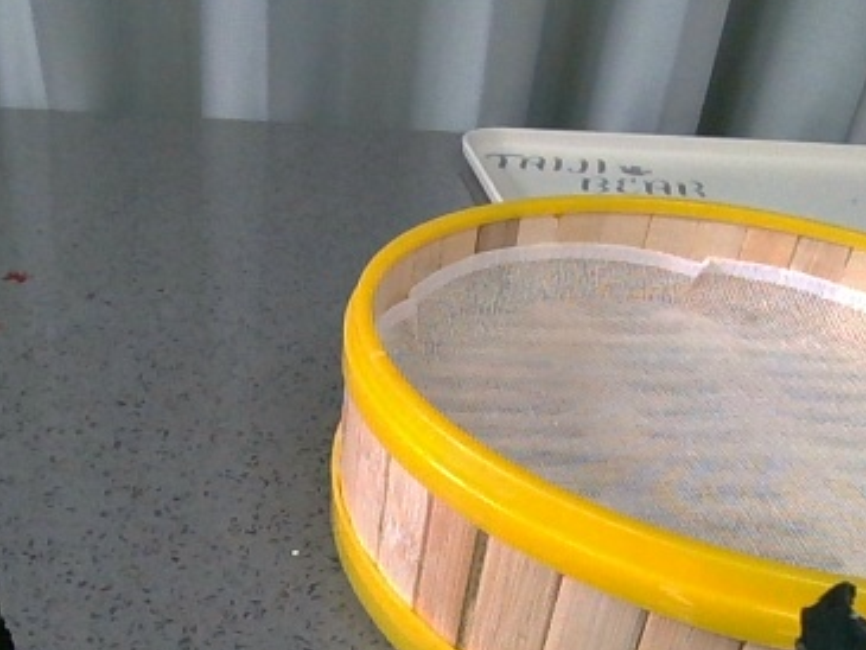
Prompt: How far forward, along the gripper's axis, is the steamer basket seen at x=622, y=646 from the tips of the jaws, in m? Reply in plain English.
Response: 0.065 meters along the approach axis.

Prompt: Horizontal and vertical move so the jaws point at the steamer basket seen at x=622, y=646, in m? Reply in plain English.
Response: Correction is 0.053 meters right and 0.066 meters down.

